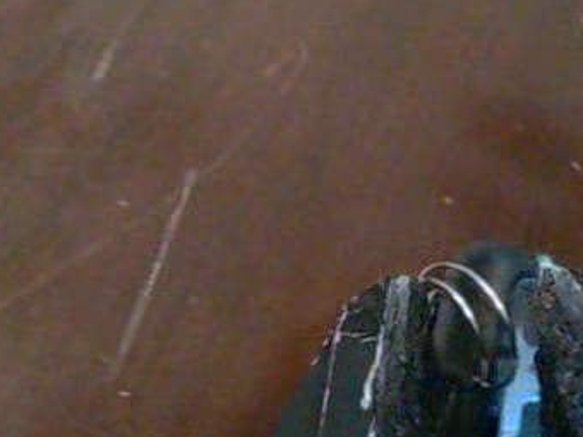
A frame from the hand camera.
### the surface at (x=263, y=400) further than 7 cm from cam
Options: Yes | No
Yes

